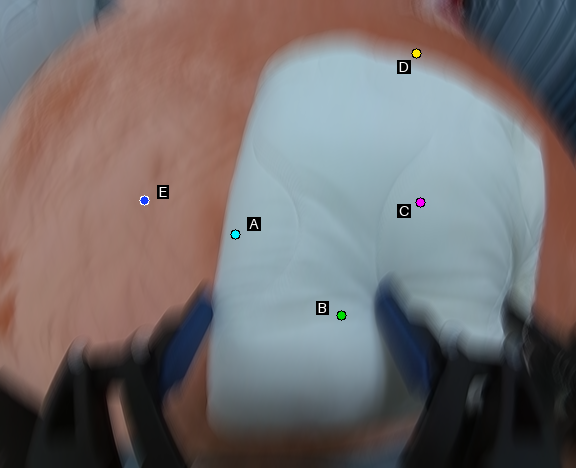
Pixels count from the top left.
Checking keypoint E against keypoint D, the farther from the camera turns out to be keypoint D.
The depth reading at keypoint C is 4.7 in.
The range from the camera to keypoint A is 5.2 in.
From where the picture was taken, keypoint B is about 4.3 in away.
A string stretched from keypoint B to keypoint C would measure 2.8 in.
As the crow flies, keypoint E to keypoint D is 22.8 in.
